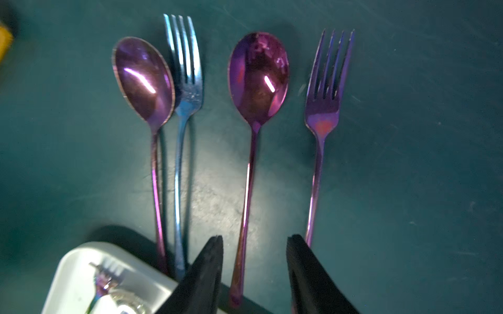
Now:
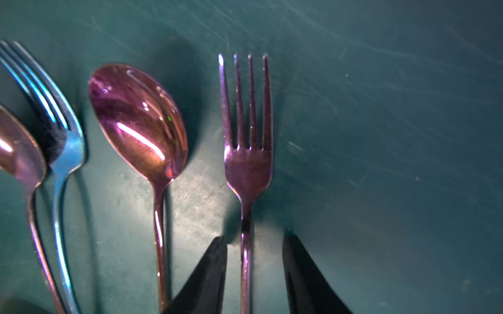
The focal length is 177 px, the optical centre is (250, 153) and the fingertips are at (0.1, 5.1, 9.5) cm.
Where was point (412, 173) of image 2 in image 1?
[436, 120]
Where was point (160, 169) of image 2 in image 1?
[262, 112]
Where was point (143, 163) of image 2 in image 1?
[249, 108]
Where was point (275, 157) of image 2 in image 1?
[341, 106]
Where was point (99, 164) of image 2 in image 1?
[206, 114]
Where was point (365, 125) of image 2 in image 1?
[405, 84]
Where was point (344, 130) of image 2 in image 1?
[390, 88]
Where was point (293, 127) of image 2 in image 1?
[356, 85]
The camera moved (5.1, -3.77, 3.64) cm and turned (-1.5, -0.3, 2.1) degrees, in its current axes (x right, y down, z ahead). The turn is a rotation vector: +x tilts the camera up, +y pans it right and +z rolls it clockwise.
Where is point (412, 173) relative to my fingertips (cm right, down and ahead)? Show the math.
In image 1: (436, 120)
Lens distortion: small
Corrected for the turn = (436, 120) rotated by (1.5, 0.3, -2.1) degrees = (438, 108)
Shift in y = 108 − 173 = -65 px
Pixels from centre = 108 − 153 = -45 px
Depth = (focal length × move down − pixels from centre × move ahead) ÷ shift = (177 × (-3.77) − (-45) × 3.64) ÷ (-65) = (-667.29 − (-163.8)) ÷ (-65) = -503.49 ÷ (-65) = 7.7 cm
Right of the camera = (x − centre x) × depth ÷ focal length = (412 − 250) × 7.7 ÷ 177 = 7.0 cm
Down from the camera = (y − centre y) × depth ÷ focal length = (173 − 153) × 7.7 ÷ 177 = 0.9 cm
From the fingertips = (right, down, depth) − fingertips = (7.0, 0.9, 7.7) − (0.1, 5.1, 9.5) = (6.9, -4.2, -1.8) cm
Between the fingers? no
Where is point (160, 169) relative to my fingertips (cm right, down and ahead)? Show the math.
In image 1: (262, 112)
Lens distortion: small
Corrected for the turn = (262, 112) rotated by (1.5, 0.3, -2.1) degrees = (261, 107)
Shift in x = 261 − 160 = 101 px
Pixels from centre = 261 − 250 = 11 px
Depth = (focal length × move right − pixels from centre × move ahead) ÷ shift = (177 × 5.1 − 11 × 3.64) ÷ 101 = (902.7 − 40.04) ÷ 101 = 862.66 ÷ 101 = 8.5 cm
Right of the camera = (x − centre x) × depth ÷ focal length = (160 − 250) × 8.5 ÷ 177 = -4.3 cm
Down from the camera = (y − centre y) × depth ÷ focal length = (169 − 153) × 8.5 ÷ 177 = 0.8 cm
From the fingertips = (right, down, depth) − fingertips = (-4.3, 0.8, 8.5) − (0.1, 5.1, 9.5) = (-4.4, -4.3, -1.0) cm
Between the fingers? no
